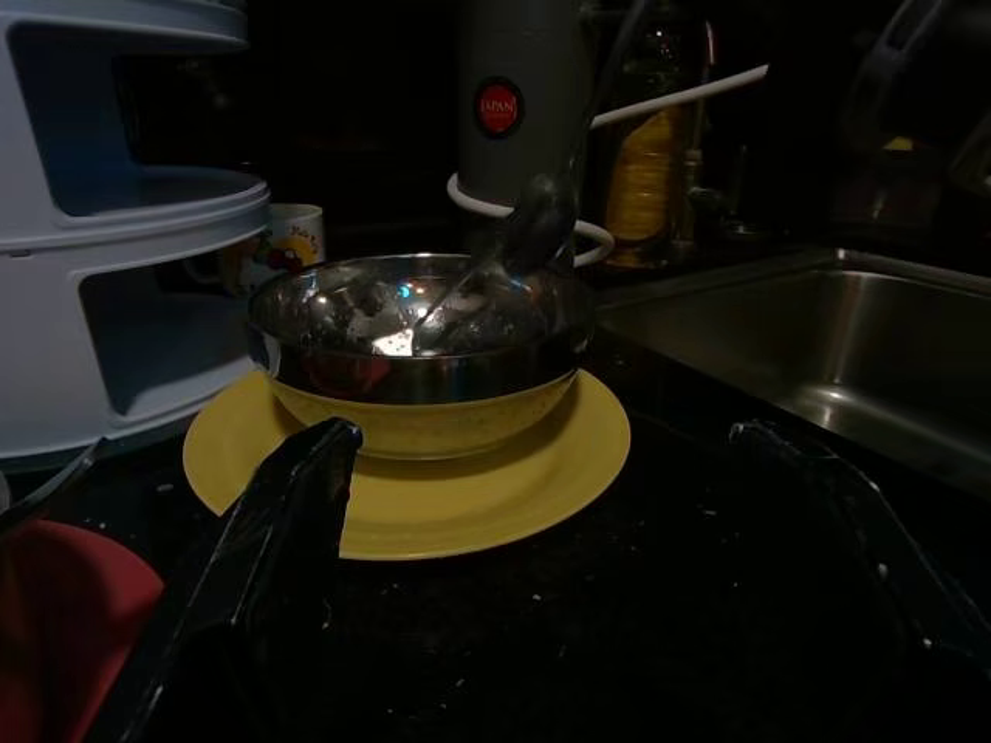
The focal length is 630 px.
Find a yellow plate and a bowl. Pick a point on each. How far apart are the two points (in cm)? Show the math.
Yellow plate: pixel (411, 510), depth ≈ 27.3 cm
Bowl: pixel (445, 390), depth ≈ 24.7 cm
Gap in the image plane ≈ 5.5 cm
Depth gap = 27.3 - 24.7 = 2.6 cm
Total distance = √(gap in the image plane² + depth gap²) = √(5.5² + 2.6²) = 6.1 cm
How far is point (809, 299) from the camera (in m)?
0.76
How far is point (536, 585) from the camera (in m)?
0.24
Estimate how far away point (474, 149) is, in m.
0.53
